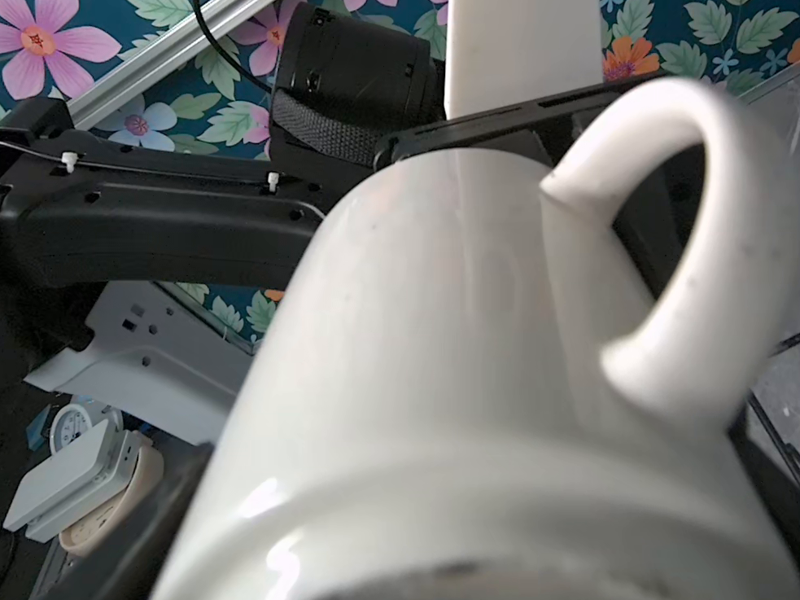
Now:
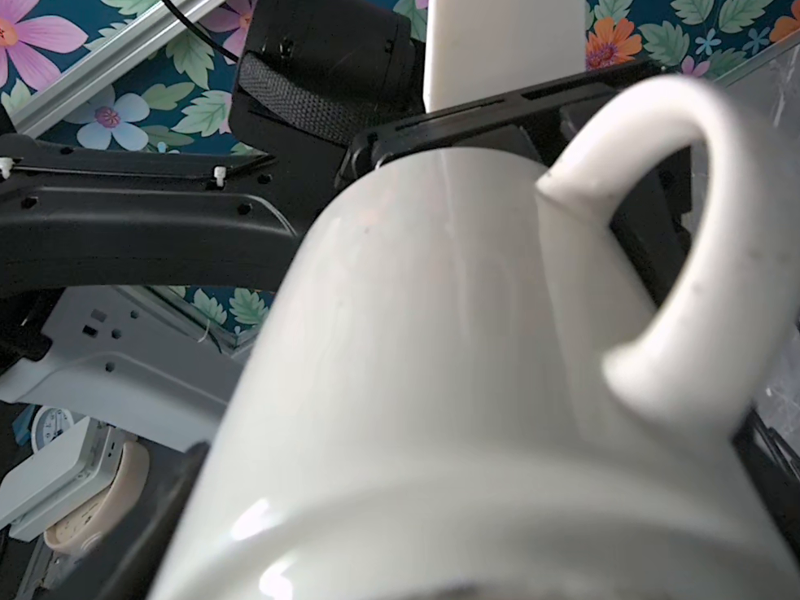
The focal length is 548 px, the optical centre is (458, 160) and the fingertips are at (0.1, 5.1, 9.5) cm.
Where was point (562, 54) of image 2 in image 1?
[576, 65]
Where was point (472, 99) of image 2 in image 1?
[490, 108]
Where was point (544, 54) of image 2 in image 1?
[557, 64]
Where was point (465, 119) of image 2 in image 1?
[482, 124]
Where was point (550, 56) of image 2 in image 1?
[564, 67]
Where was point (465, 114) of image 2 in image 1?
[483, 120]
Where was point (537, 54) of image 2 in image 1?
[551, 65]
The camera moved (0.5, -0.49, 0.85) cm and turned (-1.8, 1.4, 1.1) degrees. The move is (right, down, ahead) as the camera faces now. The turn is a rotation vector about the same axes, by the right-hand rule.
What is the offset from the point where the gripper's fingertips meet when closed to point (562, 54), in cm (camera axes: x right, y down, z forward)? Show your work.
Match in image 1: (576, 65)
Lens distortion: small
Without the rotation = (576, 65) rotated by (1.8, -1.4, -1.1) degrees = (561, 46)
Shift in y = 46 − 54 = -8 px, too small to triangulate
Estimated depth ≈ 15.4 cm
Right of the camera ≈ 2.9 cm
Down from the camera ≈ -2.8 cm
Offset = (right, down, depth) − fingertips = (2.9, -2.8, 15.4) − (0.1, 5.1, 9.5) = (2.8, -7.9, 5.9) cm
Is that point where the fingertips would close? no
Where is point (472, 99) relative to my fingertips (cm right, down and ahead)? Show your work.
Match in image 1: (490, 108)
Lens distortion: small
Without the rotation = (490, 108) rotated by (1.8, -1.4, -1.1) degrees = (475, 90)
Shift in y = 90 − 99 = -9 px, too small to triangulate
Estimated depth ≈ 15.4 cm
Right of the camera = (x − centre x) × depth ÷ focal length = (472 − 458) × 15.4 ÷ 548 = 0.4 cm
Down from the camera = (y − centre y) × depth ÷ focal length = (99 − 160) × 15.4 ÷ 548 = -1.7 cm
Offset = (right, down, depth) − fingertips = (0.4, -1.7, 15.4) − (0.1, 5.1, 9.5) = (0.3, -6.8, 5.9) cm
Is that point where the fingertips would close? no
